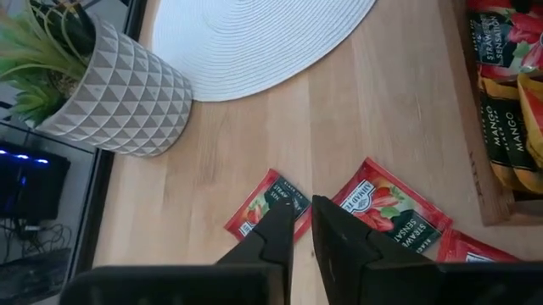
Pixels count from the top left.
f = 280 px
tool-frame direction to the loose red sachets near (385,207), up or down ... down
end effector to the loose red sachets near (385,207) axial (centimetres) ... 9
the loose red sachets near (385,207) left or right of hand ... right
